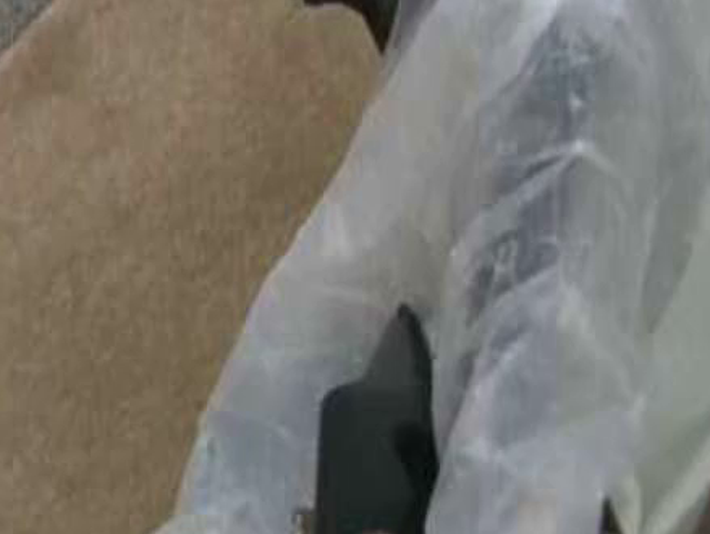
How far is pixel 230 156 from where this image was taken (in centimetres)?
49.1

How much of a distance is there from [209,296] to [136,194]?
72 millimetres

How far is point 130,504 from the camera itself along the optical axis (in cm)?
41.9

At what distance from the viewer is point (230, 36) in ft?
1.719

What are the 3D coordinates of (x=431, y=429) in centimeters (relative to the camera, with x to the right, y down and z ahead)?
(1.2, 1.9, 12.0)

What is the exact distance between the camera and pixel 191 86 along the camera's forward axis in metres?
0.512

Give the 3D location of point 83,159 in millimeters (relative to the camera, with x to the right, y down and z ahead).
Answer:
(-169, -49, 497)

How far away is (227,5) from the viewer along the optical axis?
20.99 inches

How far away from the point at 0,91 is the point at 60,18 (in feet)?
0.177

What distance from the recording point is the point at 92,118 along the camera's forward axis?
1.664 ft

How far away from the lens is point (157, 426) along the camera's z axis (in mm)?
434

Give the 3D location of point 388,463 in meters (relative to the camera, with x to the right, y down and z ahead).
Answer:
(0.005, 0.022, 0.117)

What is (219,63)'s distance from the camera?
1.696 ft

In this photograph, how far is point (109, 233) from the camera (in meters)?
0.477

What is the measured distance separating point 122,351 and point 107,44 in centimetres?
16.6

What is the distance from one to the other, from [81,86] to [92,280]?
0.107m
